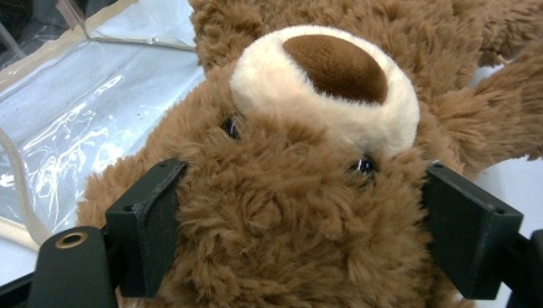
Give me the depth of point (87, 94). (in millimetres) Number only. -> 284
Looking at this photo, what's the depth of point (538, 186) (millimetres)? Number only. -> 180
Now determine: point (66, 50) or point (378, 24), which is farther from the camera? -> point (66, 50)
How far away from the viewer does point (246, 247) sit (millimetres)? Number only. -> 77
